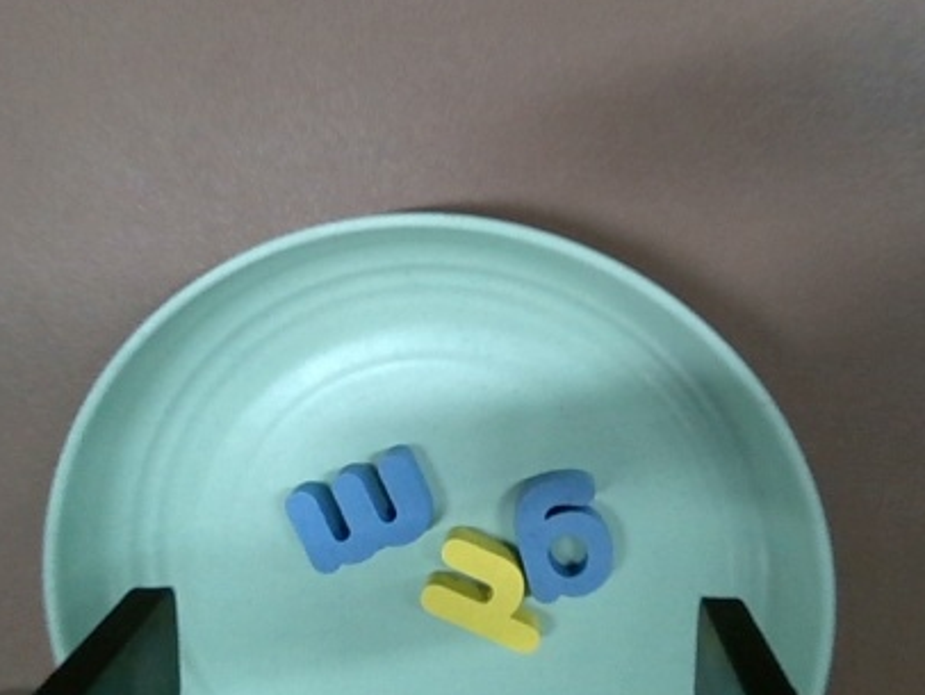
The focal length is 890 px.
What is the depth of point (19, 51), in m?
0.24
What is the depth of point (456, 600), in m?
0.23
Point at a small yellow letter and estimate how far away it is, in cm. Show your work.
Location: (481, 589)
Edge pixels: (474, 632), (511, 548)
Apparent size = √((511 - 474)² + (632 - 548)²) = 92 px
Physical size ≈ 2.5 cm
Depth = focal length · physical size / apparent size = 890 · 2.5 / 92 = 24.2 cm
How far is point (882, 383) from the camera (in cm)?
22.9
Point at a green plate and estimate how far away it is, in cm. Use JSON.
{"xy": [213, 411], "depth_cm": 23.5}
